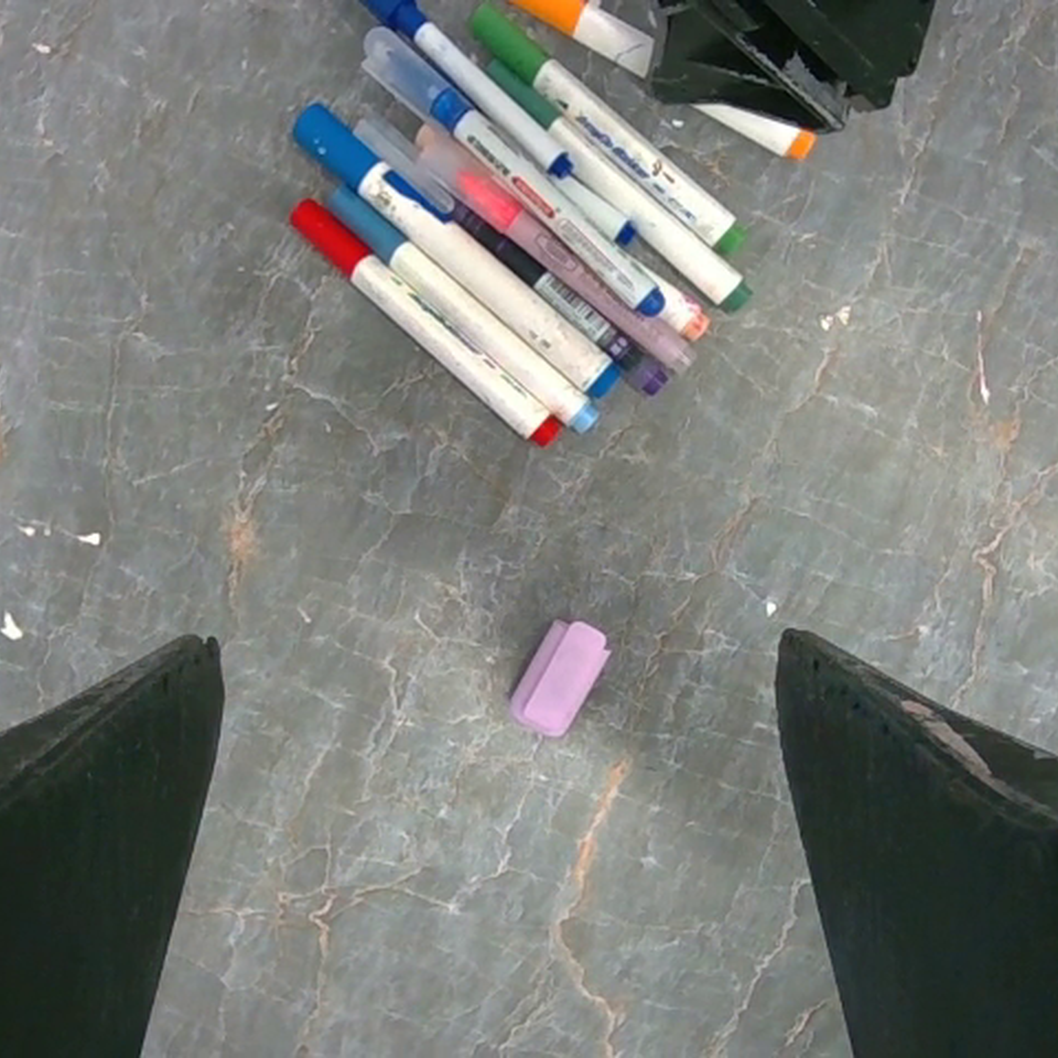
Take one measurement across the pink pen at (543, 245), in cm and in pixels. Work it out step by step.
Physical span: about 12.3 cm
Edges: (418, 137), (687, 368)
Span in the image = sqrt((687 - 418)^2 + (368 - 137)^2) = 355 px
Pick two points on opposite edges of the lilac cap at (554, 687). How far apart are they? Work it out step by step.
Physical span: about 4.2 cm
Edges: (532, 728), (588, 626)
Span in the image = sqrt((588 - 532)^2 + (728 - 626)^2) = 116 px
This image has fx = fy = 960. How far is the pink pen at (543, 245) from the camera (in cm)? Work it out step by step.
Distance = focal length * physical span / span in the image = 960 * 12.3 / 355 = 33.3 cm
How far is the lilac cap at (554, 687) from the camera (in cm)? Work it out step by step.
Distance = focal length * physical span / span in the image = 960 * 4.2 / 116 = 34.8 cm
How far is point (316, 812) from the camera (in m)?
0.368
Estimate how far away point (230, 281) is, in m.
0.348
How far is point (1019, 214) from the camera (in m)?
0.342
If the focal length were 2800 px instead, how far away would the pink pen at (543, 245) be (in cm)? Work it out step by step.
Distance = focal length * physical span / span in the image = 2800 * 12.3 / 355 = 97.0 cm
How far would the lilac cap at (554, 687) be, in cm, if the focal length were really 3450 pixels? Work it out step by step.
Distance = focal length * physical span / span in the image = 3450 * 4.2 / 116 = 124.9 cm
